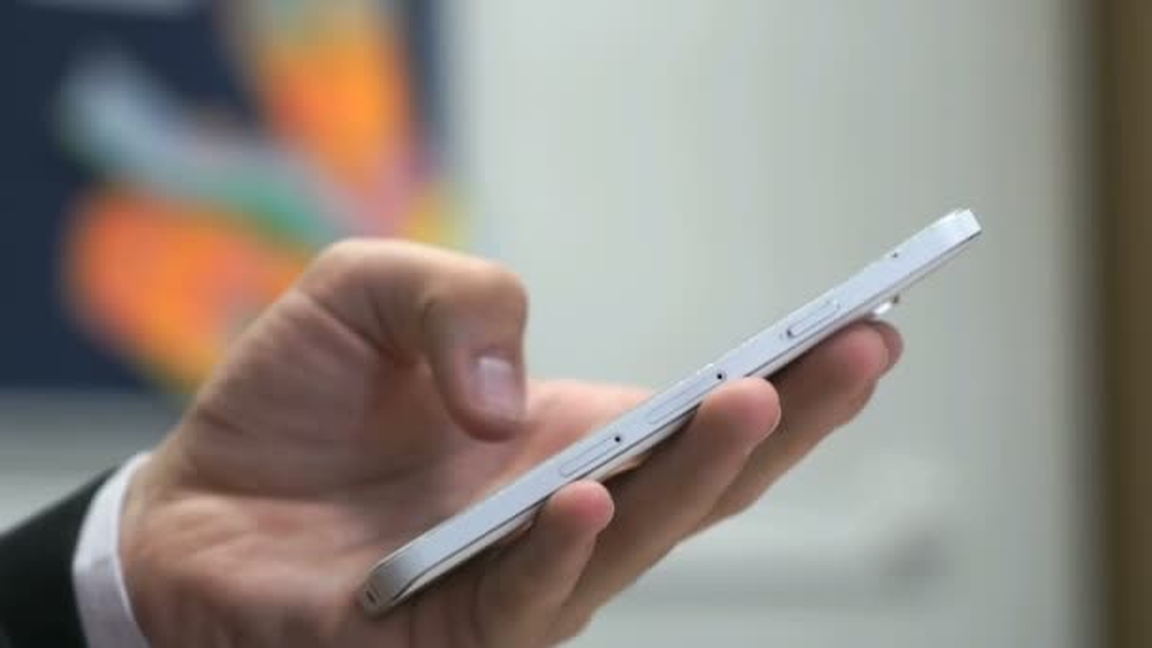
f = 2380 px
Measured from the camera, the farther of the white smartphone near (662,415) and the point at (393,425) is the point at (393,425).
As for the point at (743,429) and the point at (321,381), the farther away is the point at (321,381).
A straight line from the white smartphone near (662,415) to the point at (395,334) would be 110 mm long.
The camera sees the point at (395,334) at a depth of 561 mm.
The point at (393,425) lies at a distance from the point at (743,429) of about 136 mm.
